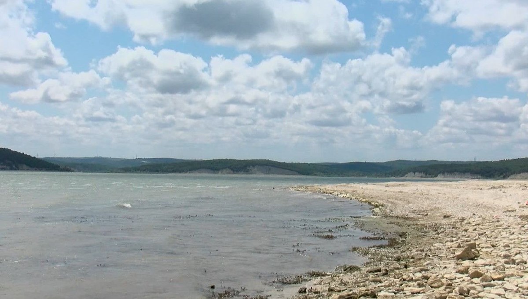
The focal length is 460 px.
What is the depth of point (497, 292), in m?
10.523
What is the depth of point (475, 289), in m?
10.898
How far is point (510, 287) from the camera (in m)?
10.828
